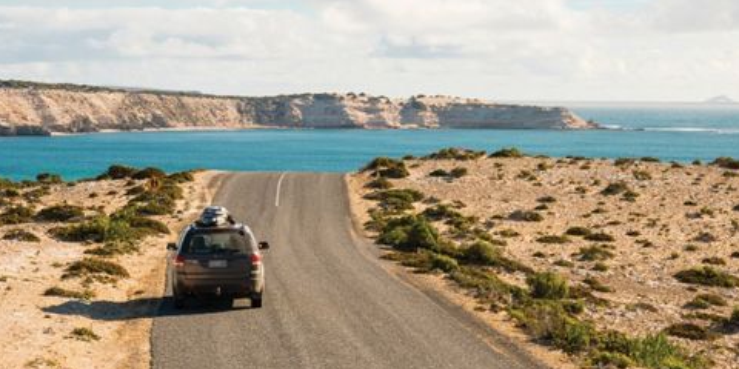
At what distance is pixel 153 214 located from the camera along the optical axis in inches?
1830

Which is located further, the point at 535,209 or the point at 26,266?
the point at 535,209

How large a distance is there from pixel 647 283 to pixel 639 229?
558 inches

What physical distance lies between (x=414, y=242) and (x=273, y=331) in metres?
19.2

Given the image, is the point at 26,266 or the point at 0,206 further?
the point at 0,206

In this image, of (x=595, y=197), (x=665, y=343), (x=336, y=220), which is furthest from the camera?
(x=595, y=197)

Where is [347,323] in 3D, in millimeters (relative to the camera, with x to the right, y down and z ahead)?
(-565, 3489, 21307)

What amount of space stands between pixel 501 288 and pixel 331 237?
14.6 m

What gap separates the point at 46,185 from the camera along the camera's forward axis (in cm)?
5824

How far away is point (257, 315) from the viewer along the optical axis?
71.8 feet

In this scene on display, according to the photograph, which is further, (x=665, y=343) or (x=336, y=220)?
(x=336, y=220)

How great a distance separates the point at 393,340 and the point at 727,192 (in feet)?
152

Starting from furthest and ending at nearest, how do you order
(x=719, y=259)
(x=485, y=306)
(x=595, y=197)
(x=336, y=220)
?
1. (x=595, y=197)
2. (x=336, y=220)
3. (x=719, y=259)
4. (x=485, y=306)

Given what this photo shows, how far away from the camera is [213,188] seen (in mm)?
59798

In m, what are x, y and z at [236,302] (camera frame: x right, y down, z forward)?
(-3.81, 3.37, 24.15)

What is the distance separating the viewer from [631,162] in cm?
7516

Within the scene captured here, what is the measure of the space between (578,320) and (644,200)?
3504 centimetres

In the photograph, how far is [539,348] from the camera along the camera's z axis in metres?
20.0

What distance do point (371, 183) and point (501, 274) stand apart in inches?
1171

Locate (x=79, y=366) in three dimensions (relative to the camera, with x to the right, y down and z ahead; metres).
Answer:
(-5.86, 3.69, 16.90)

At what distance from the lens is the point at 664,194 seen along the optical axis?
58.9m

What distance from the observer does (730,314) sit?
2863 cm

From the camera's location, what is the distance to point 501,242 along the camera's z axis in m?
43.0
